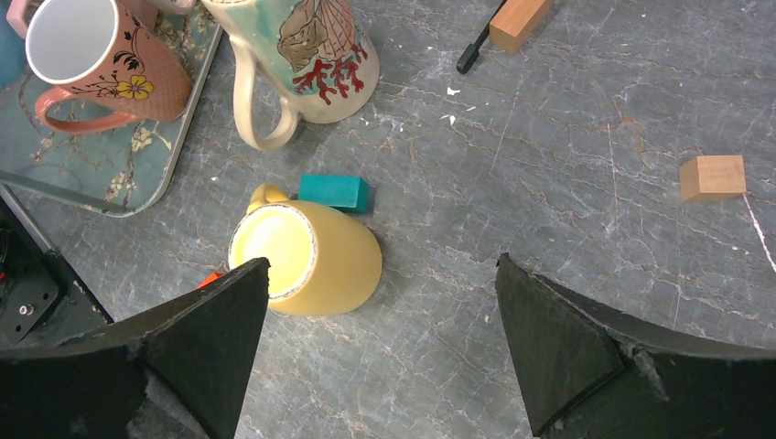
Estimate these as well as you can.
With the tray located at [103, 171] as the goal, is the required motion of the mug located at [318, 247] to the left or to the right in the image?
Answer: left
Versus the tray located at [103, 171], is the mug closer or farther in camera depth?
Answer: closer
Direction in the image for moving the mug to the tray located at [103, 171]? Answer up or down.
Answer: up
